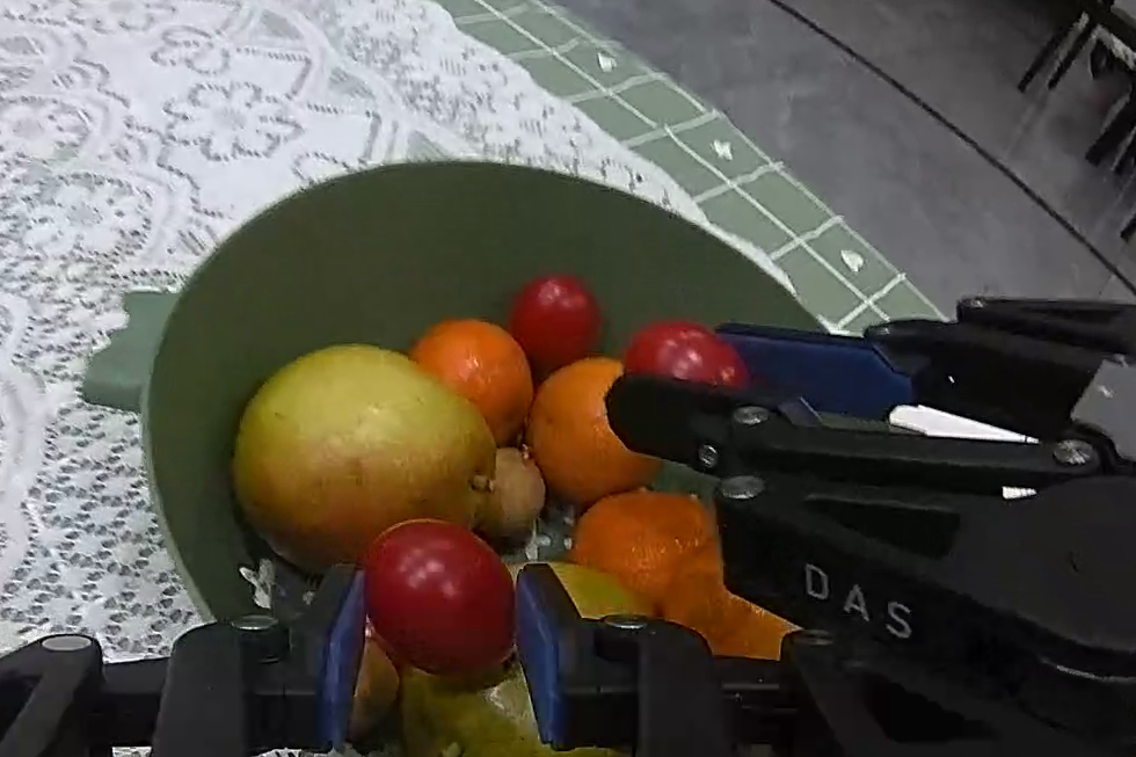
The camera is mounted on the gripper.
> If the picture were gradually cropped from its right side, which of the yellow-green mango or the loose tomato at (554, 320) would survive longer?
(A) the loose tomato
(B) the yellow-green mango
B
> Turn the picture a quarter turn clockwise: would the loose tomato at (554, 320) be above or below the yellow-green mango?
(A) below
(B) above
A
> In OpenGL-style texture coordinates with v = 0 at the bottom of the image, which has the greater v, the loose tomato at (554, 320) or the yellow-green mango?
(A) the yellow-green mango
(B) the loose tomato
B
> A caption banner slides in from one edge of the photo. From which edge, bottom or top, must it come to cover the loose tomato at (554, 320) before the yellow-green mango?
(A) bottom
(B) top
B
